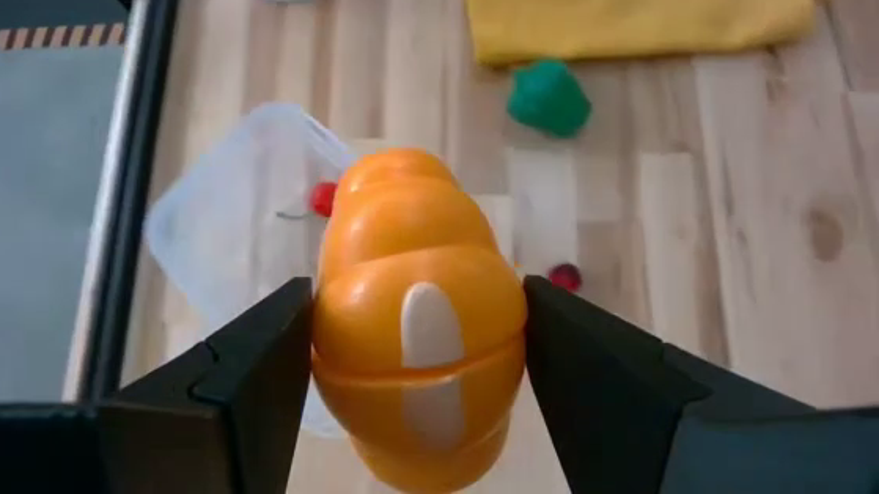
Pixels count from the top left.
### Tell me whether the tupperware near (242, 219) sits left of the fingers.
Yes.

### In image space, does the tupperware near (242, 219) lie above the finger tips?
Yes.

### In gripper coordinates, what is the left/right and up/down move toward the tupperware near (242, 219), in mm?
Left by 113 millimeters and down by 78 millimeters.

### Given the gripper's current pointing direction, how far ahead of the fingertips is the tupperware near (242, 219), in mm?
Around 262 millimeters.

